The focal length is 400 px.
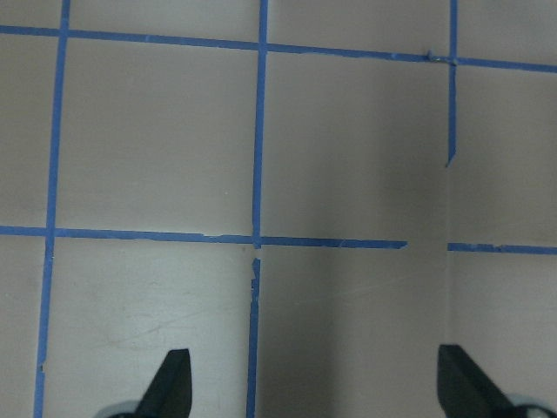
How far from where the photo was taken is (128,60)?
0.477 m

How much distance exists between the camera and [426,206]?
0.495 m

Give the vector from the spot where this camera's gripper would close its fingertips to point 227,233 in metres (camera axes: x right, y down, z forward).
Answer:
(-0.077, -0.028, 0.318)

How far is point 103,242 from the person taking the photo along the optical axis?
1.538 feet

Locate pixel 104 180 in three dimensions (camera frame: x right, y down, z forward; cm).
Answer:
(-20.8, -3.2, 47.1)

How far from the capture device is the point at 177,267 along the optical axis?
474 millimetres

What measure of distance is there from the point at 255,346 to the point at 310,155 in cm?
23.7

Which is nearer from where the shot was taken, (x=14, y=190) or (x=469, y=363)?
(x=469, y=363)

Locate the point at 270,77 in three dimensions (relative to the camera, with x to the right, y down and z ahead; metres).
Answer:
(-0.015, -0.158, 0.488)

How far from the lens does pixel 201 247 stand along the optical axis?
18.74 inches

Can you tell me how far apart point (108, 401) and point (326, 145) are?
1.294 ft

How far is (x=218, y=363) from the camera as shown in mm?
473

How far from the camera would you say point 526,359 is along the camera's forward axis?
0.497 metres

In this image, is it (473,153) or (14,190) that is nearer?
(14,190)

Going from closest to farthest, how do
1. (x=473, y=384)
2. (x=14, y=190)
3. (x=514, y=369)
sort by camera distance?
(x=473, y=384)
(x=14, y=190)
(x=514, y=369)

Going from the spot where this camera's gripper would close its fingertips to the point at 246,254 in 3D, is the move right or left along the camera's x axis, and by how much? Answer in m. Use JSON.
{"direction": "left", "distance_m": 0.054}

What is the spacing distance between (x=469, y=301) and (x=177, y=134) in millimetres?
408

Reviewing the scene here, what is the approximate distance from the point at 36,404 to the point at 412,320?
449mm

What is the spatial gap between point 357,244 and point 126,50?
1.181ft

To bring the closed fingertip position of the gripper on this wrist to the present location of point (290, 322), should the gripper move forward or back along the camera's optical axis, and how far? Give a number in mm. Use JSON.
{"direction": "forward", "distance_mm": 320}

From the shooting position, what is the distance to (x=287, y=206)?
48.4cm

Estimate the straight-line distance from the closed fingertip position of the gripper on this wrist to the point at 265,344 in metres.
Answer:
0.335

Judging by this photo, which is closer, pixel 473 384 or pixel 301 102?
pixel 473 384

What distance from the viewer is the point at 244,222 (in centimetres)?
48.0

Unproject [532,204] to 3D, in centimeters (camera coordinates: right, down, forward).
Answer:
(31.3, -0.5, 50.3)

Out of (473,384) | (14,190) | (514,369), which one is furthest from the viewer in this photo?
(514,369)

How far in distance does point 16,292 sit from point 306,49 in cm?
44.4
